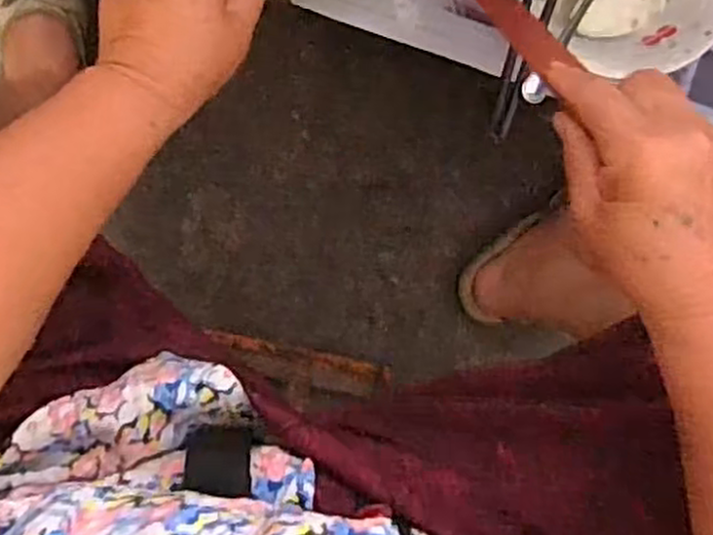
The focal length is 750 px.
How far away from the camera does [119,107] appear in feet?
1.230

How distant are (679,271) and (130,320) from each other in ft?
1.078

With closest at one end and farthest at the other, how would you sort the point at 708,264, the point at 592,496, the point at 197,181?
the point at 708,264, the point at 592,496, the point at 197,181

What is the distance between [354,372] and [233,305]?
147mm

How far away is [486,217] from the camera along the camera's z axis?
809 millimetres

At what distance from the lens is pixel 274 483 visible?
400 millimetres

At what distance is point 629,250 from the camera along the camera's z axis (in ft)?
1.123

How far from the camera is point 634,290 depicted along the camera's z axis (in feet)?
1.140

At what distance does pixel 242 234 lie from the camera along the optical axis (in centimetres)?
80.8

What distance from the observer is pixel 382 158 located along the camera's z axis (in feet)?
2.667

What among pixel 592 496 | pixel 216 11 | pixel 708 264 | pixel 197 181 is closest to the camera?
pixel 708 264

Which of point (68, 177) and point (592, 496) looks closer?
point (68, 177)

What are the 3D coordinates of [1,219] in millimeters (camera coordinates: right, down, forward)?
(-156, -22, 337)

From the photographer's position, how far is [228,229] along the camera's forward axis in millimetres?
803

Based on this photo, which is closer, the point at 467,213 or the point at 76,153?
the point at 76,153

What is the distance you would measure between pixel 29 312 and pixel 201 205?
0.433 metres

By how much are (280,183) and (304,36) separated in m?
0.160

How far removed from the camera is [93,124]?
366 millimetres

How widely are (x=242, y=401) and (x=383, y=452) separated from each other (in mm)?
82

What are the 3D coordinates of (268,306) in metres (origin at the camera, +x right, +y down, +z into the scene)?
(-0.094, 0.039, 0.823)

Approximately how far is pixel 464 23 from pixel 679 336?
0.964ft

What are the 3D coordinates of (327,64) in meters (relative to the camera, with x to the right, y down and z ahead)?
(-0.031, -0.218, 0.782)

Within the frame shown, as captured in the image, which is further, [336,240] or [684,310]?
[336,240]
